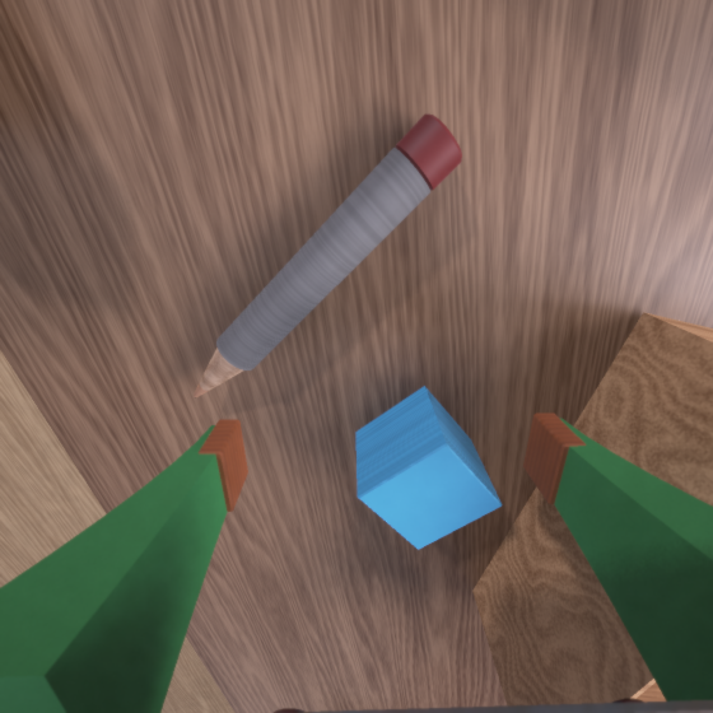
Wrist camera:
What's the distance to the marker at x=336, y=247 from the camera position? Give it in metres. A rough figure will do. Just the number. 0.11
i need the depth for the block at x=422, y=471
Give it in metres. A rough figure will do. Just the number. 0.12
Distance of pixel x=462, y=0 from the lens? Give it in metres. A rough figure will do. Just the number. 0.10
Please report the distance between the lens and pixel x=252, y=362. Give it in metres. A rough figure will do. Just the number. 0.13
From the camera, how far is pixel x=181, y=84? Give it in metres. A rough figure will do. Just the number. 0.11
I'd like the distance from the camera to pixel x=487, y=632. Give it in metres. A rough figure will do. Just the number. 0.20
